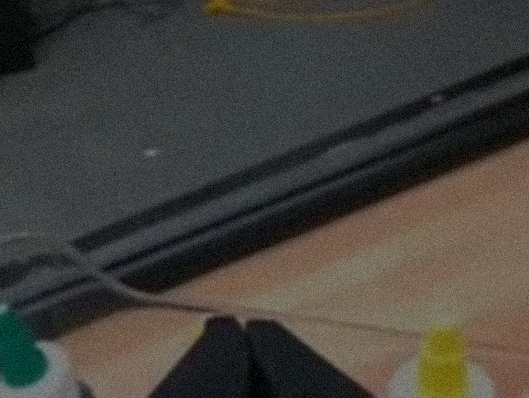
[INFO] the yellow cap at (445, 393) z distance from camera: 0.23 meters
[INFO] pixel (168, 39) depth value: 2.80 meters
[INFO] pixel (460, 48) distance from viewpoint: 2.49 meters
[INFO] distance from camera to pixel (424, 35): 2.58 meters
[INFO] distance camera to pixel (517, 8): 2.65 meters
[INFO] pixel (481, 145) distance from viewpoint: 0.50 meters
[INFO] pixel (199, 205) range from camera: 1.98 meters
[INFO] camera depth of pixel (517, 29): 2.54 meters
